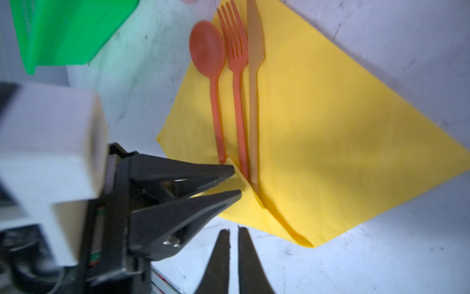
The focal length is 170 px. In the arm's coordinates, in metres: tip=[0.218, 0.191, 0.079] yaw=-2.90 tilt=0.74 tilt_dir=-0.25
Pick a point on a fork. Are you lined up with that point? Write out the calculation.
Fork: at (234, 31)
Where the gripper would land if it went straight down: (274, 196)
Error right in the image ≈ -0.038 m
Error up in the image ≈ 0.131 m
Image right, in the arm's axes = (cos(yaw), sin(yaw)) = (cos(-2.90), sin(-2.90)) = (-0.971, -0.239)
Image up, in the arm's axes = (-sin(yaw), cos(yaw)) = (0.239, -0.971)
Move = error right × image right + error up × image up = -0.038 × (-0.971, -0.239) + 0.131 × (0.239, -0.971) = (0.068, -0.118) m
Goal = tip + move = (0.218, 0.191) + (0.068, -0.118) = (0.286, 0.073) m
Length of the move = √(0.068² + (-0.118)²) = 0.136 m
Lined up (within 0.02 m)? 0.136 ≥ 0.02, so no
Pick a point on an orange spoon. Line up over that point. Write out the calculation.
Orange spoon: at (206, 41)
Where the gripper would land if it went straight down: (274, 196)
Error right in the image ≈ -0.060 m
Error up in the image ≈ 0.125 m
Image right, in the arm's axes = (cos(yaw), sin(yaw)) = (cos(-2.90), sin(-2.90)) = (-0.971, -0.239)
Image up, in the arm's axes = (-sin(yaw), cos(yaw)) = (0.239, -0.971)
Move = error right × image right + error up × image up = -0.060 × (-0.971, -0.239) + 0.125 × (0.239, -0.971) = (0.088, -0.107) m
Goal = tip + move = (0.218, 0.191) + (0.088, -0.107) = (0.306, 0.084) m
Length of the move = √(0.088² + (-0.107)²) = 0.139 m
Lined up before the move (within 0.02 m)? 0.139 ≥ 0.02, so no
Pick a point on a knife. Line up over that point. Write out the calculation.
Knife: at (257, 56)
Where the gripper would land if it went straight down: (274, 196)
Error right in the image ≈ -0.017 m
Error up in the image ≈ 0.109 m
Image right, in the arm's axes = (cos(yaw), sin(yaw)) = (cos(-2.90), sin(-2.90)) = (-0.971, -0.239)
Image up, in the arm's axes = (-sin(yaw), cos(yaw)) = (0.239, -0.971)
Move = error right × image right + error up × image up = -0.017 × (-0.971, -0.239) + 0.109 × (0.239, -0.971) = (0.043, -0.102) m
Goal = tip + move = (0.218, 0.191) + (0.043, -0.102) = (0.261, 0.089) m
Length of the move = √(0.043² + (-0.102)²) = 0.111 m
Lined up before the move (within 0.02 m)? 0.111 ≥ 0.02, so no
